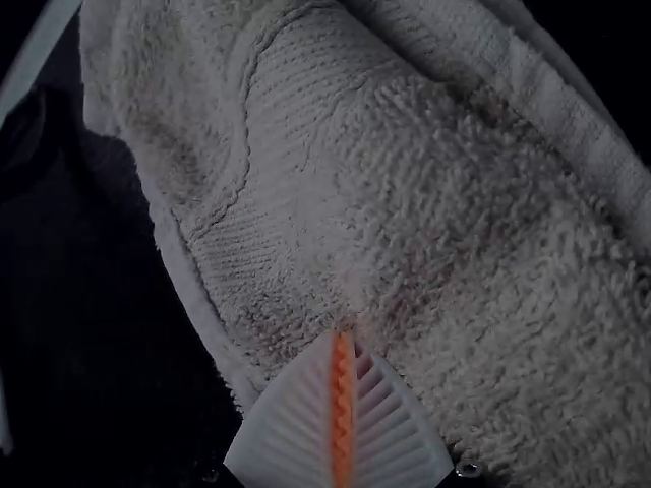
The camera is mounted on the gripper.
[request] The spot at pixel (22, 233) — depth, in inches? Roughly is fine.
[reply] Looks like 12 in.
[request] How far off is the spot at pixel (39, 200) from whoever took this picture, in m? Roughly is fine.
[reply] The spot at pixel (39, 200) sits about 0.29 m away.
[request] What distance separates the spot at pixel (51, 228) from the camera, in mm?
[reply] The depth is 264 mm.
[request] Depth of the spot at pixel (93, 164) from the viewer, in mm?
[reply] 243 mm.
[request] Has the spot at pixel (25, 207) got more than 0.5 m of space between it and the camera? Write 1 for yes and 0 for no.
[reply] 0
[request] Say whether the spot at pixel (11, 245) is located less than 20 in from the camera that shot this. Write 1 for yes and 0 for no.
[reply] 1
